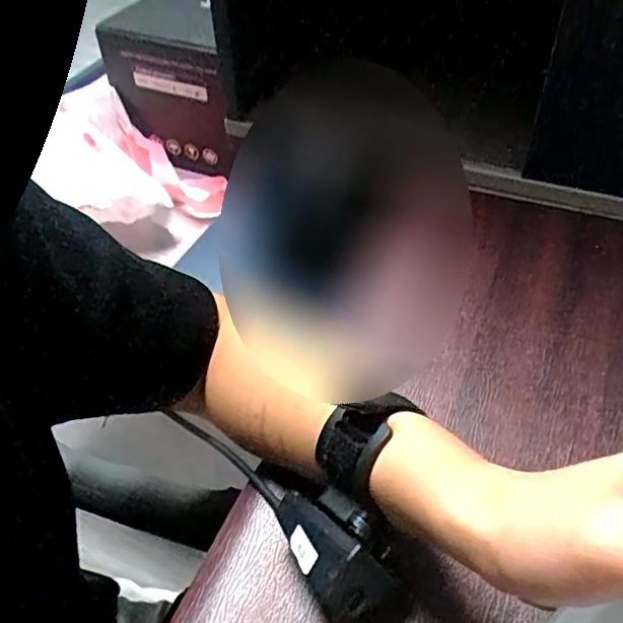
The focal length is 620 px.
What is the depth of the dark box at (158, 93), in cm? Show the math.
Endpoints: (98, 27), (226, 177)
True span ≈ 23.9 cm
Apparent span = √((226 - 98)² + (177 - 27)²) = 197 px
Distance from the camera = focal length × true span / apparent span = 620 × 23.9 / 197 = 75.2 cm
